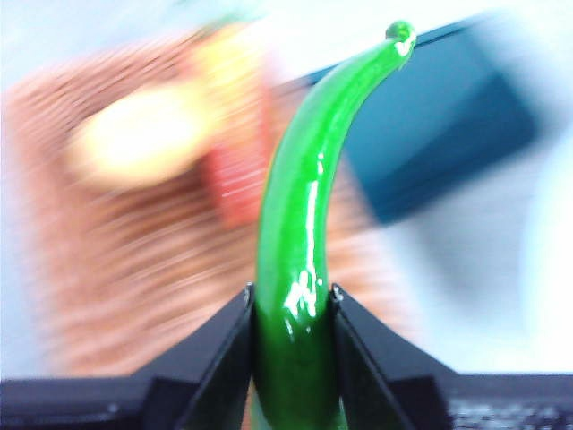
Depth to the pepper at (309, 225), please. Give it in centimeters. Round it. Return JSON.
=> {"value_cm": 11}
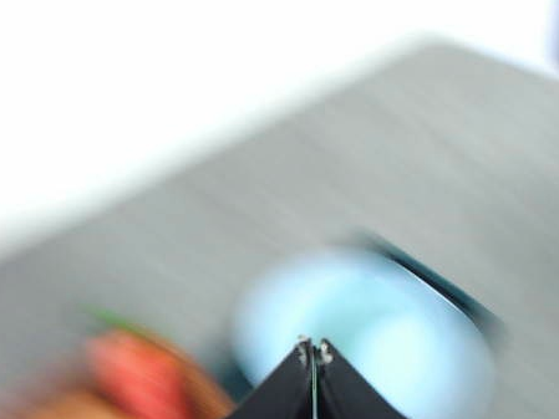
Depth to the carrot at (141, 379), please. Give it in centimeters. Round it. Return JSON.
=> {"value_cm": 45}
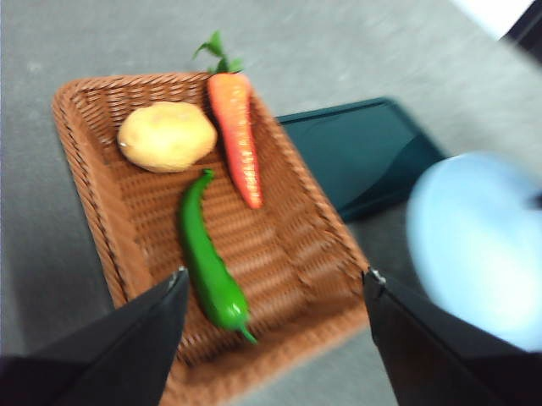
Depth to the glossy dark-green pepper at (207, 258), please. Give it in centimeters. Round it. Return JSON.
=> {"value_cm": 31}
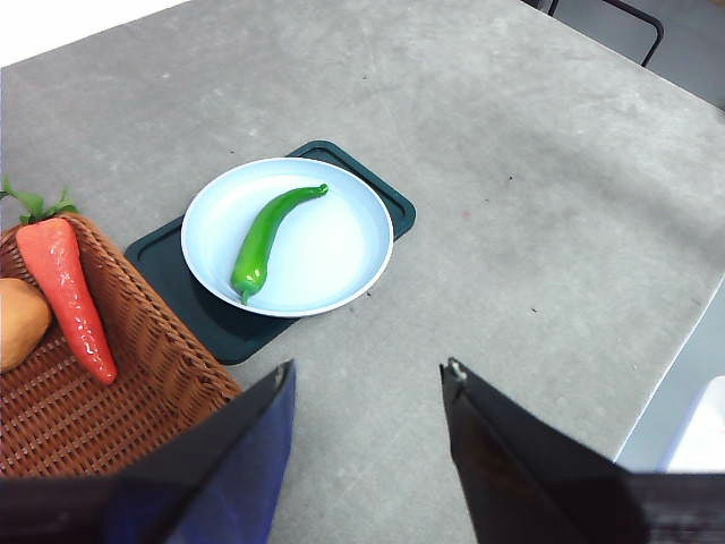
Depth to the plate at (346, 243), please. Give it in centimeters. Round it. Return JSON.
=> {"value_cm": 53}
